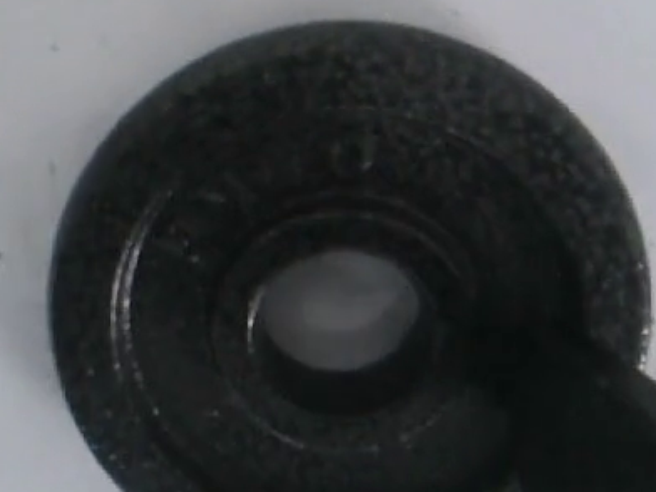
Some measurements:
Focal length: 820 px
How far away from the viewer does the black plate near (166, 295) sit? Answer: Approximately 122 mm.
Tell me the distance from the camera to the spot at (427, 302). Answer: Approximately 126 mm.
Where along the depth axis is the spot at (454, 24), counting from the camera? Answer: Approximately 125 mm.
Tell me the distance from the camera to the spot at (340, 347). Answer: Approximately 137 mm.
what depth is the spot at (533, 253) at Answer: Approximately 122 mm.
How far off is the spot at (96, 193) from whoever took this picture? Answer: Approximately 115 mm.
